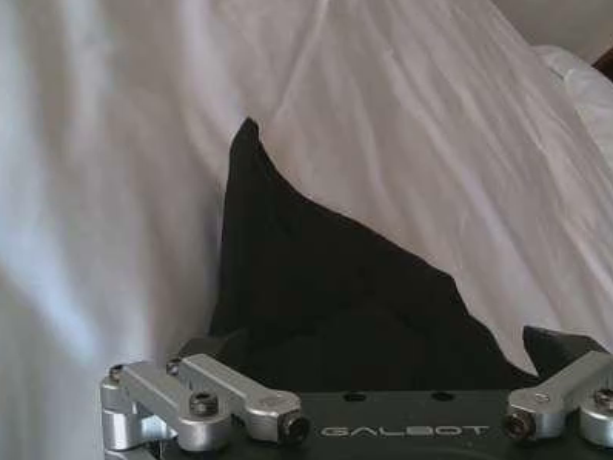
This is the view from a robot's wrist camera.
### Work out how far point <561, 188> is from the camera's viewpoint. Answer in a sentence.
Measured from the camera, point <561, 188> is 742 millimeters away.

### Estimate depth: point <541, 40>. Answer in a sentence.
The scene depth at point <541, 40> is 3374 millimeters.

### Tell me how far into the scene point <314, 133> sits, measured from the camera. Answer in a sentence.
From the viewpoint of this photo, point <314, 133> is 395 millimeters away.

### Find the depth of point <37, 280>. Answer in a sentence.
The depth of point <37, 280> is 213 millimeters.

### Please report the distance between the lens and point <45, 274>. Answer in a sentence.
In camera coordinates, point <45, 274> has a depth of 216 millimeters.

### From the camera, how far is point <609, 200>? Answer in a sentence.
Point <609, 200> sits 825 millimeters from the camera.

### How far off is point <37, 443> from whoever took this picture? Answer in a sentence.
In camera coordinates, point <37, 443> has a depth of 185 millimeters.

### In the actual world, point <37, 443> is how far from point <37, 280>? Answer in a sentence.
Measured in 3D, the distance from point <37, 443> to point <37, 280> is 54 millimeters.

